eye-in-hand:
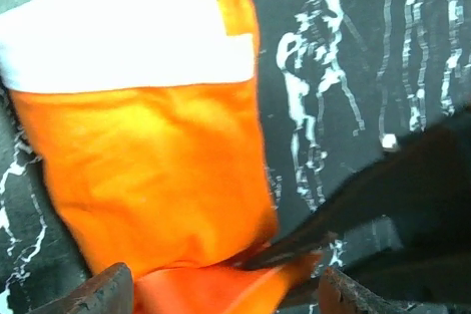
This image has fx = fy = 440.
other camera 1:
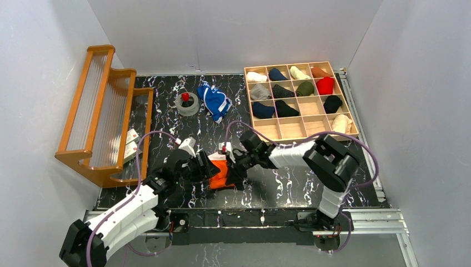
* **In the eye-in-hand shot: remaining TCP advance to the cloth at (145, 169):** 0.043 m
